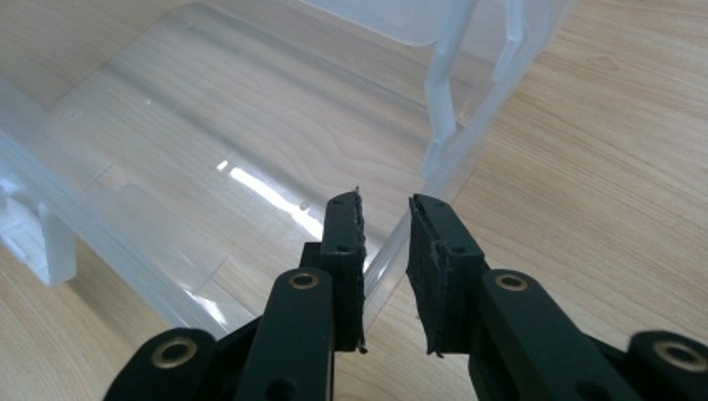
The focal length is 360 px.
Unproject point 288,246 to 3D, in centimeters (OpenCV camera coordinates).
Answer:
(-3.8, 2.7, 21.7)

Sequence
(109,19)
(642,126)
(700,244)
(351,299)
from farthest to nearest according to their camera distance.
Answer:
(109,19) > (642,126) > (700,244) > (351,299)

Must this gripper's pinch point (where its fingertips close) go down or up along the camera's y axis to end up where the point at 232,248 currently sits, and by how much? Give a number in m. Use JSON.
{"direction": "down", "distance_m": 0.020}

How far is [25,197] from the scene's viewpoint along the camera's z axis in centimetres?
14.1

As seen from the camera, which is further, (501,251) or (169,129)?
(169,129)

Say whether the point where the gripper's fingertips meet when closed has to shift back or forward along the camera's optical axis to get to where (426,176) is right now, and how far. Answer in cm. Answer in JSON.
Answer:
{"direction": "forward", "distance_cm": 11.7}

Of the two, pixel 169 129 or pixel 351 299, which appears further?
pixel 169 129

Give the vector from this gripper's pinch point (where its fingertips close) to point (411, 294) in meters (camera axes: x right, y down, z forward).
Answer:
(0.024, 0.043, 0.087)

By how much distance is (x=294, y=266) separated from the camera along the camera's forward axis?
21.2 centimetres

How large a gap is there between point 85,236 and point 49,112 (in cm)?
13.2

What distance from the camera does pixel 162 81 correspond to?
0.291 m

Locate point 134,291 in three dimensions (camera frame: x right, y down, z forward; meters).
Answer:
(-0.130, 0.054, 0.215)

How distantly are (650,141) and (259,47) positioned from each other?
0.287 m

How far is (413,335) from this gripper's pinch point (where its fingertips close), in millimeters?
102

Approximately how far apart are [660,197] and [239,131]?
0.270 m

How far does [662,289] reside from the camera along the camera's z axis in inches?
7.40

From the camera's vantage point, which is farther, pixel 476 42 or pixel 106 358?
pixel 476 42

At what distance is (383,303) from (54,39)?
381 millimetres

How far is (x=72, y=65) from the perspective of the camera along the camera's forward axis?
311 millimetres

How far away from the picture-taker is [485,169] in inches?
9.02

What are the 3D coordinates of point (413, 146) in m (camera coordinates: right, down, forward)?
(0.040, -0.037, 0.241)

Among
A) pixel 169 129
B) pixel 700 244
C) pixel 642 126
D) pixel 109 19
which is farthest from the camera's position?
pixel 109 19

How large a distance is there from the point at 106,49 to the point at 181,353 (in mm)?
358

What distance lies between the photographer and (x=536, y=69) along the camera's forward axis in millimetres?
261

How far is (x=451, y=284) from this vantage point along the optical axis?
7.6 centimetres

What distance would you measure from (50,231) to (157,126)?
139 mm

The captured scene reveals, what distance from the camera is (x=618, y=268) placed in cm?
19.5
